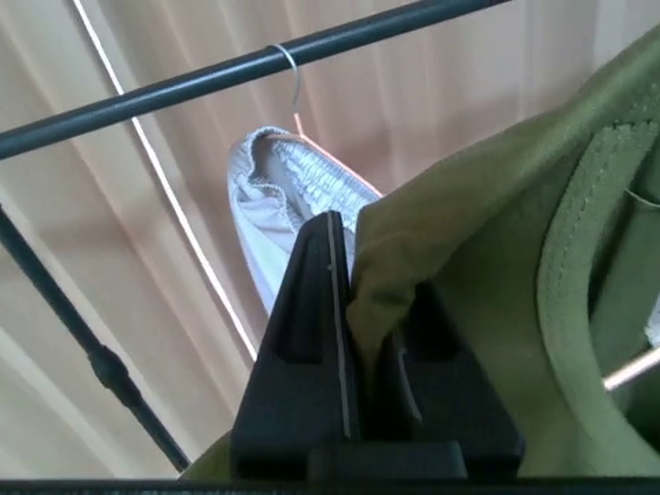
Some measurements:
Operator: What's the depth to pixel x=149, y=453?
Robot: 46.7 inches
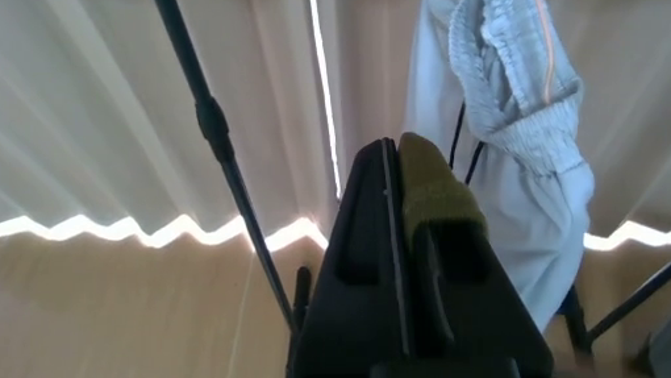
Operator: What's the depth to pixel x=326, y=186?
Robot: 46.3 inches
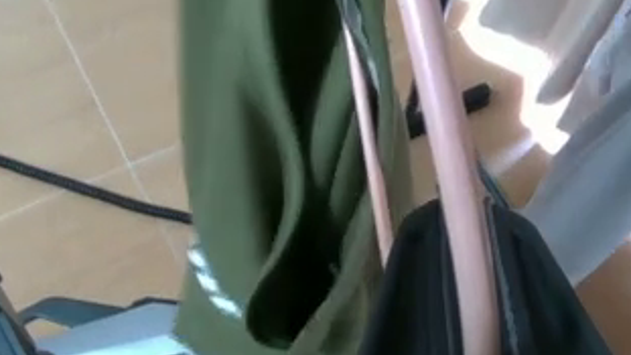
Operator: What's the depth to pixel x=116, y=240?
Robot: 46.4 inches
